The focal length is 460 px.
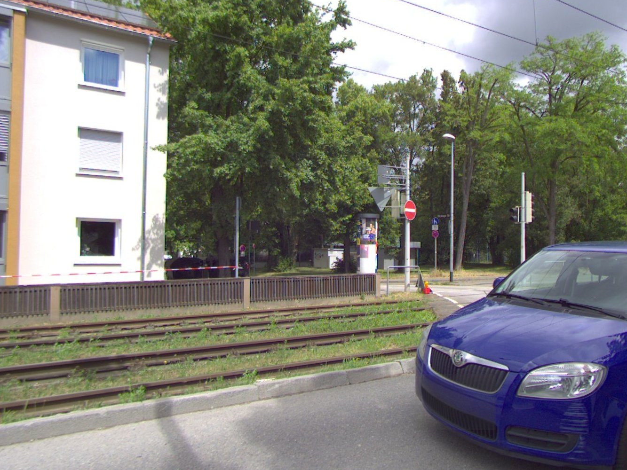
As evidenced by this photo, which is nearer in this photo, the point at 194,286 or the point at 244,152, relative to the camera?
the point at 194,286

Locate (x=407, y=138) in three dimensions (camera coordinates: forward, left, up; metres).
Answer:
(35.48, -7.23, 7.16)

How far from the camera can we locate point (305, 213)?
108 feet

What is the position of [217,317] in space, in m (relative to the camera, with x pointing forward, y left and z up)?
(10.02, 2.07, -1.70)

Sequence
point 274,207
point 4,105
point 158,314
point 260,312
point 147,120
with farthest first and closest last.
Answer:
point 274,207
point 147,120
point 4,105
point 260,312
point 158,314

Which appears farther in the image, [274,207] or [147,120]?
[274,207]

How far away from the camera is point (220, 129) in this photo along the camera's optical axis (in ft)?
46.6

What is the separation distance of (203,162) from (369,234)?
17.8m

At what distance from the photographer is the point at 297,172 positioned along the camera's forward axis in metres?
15.0

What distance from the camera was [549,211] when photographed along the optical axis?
31.7 m

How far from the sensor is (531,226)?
3598 centimetres

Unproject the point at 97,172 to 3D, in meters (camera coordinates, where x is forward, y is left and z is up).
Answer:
(14.62, 6.73, 1.87)

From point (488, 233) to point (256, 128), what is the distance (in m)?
50.7

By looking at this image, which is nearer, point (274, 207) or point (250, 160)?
point (250, 160)

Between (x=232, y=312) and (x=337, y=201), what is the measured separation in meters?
21.5

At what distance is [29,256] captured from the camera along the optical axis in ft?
45.0

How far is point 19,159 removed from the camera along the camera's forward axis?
13613 mm

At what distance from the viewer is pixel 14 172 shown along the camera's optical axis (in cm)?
1318

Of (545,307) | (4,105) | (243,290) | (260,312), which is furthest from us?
(4,105)

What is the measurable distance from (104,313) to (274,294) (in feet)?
12.8

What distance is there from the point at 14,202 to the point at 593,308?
47.2 ft

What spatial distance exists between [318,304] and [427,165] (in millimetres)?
30509

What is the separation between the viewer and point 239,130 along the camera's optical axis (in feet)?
46.5
